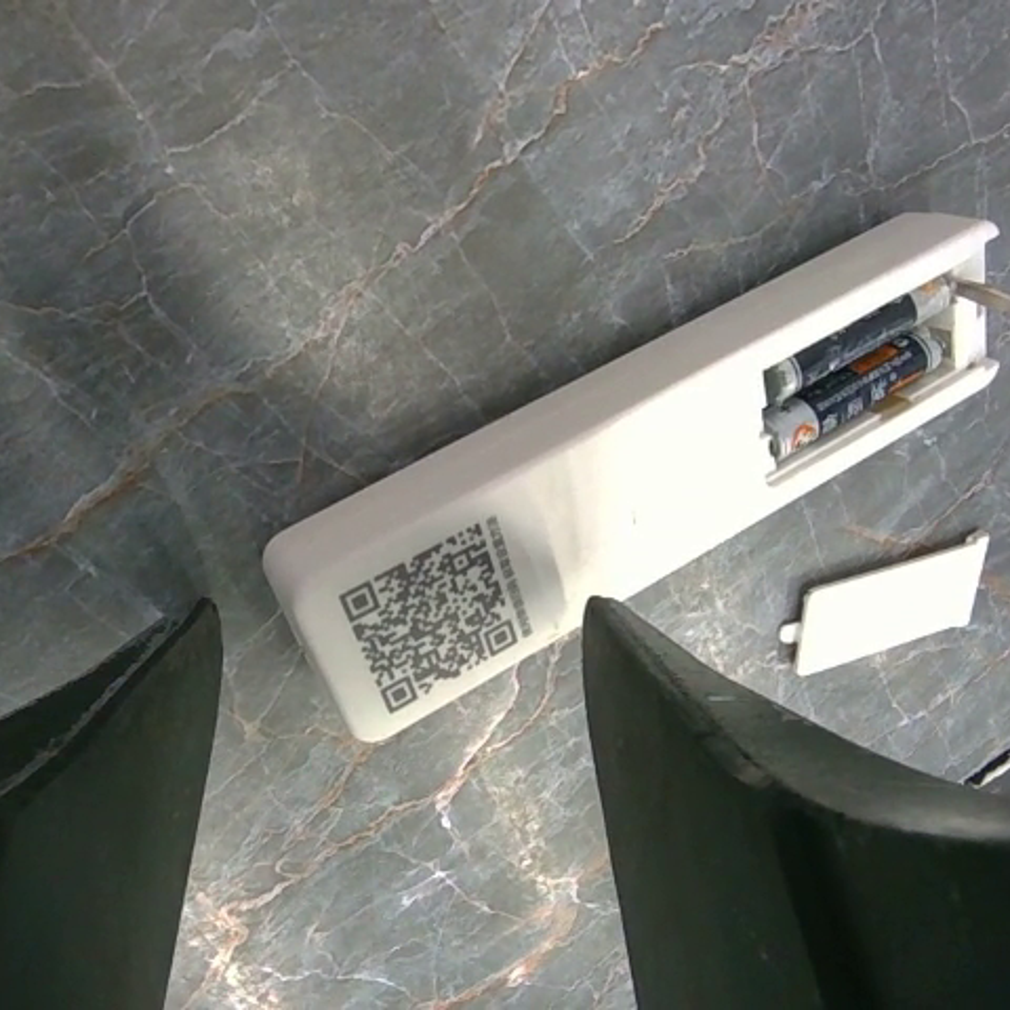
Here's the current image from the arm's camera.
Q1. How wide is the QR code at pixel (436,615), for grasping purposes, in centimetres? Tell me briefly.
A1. 2.8 centimeters or so.

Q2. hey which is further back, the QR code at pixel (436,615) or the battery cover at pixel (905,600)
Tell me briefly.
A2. Looks like the battery cover.

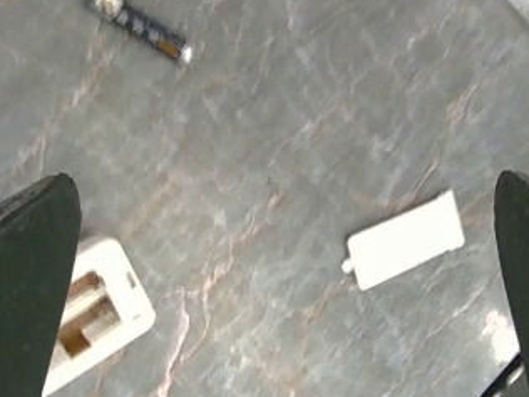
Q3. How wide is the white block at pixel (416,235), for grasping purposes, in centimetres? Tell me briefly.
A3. 2.5 centimeters or so.

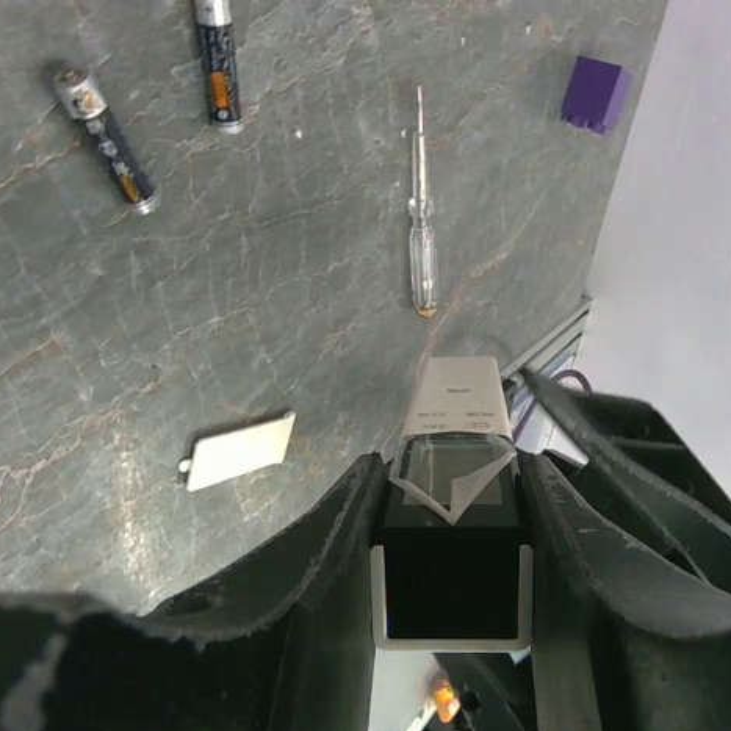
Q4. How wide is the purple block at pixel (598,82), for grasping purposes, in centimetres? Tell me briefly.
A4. 3.9 centimeters or so.

